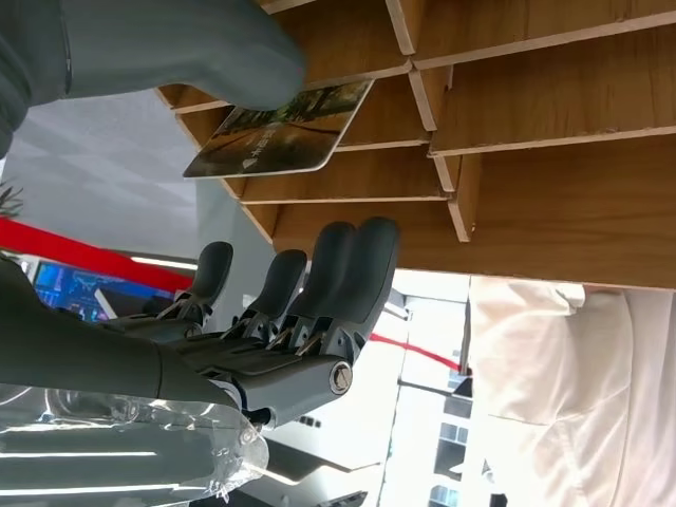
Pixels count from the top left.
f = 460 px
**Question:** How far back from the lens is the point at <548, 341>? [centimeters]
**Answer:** 49.7 centimeters

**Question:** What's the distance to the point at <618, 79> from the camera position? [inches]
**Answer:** 5.3 inches

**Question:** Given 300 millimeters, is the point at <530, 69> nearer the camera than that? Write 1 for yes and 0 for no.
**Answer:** 1

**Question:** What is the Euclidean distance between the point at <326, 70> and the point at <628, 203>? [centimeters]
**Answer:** 12.2 centimeters

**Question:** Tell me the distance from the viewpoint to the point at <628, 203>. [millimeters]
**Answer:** 177 millimeters

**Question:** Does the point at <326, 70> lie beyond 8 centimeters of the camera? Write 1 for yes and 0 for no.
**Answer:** 1

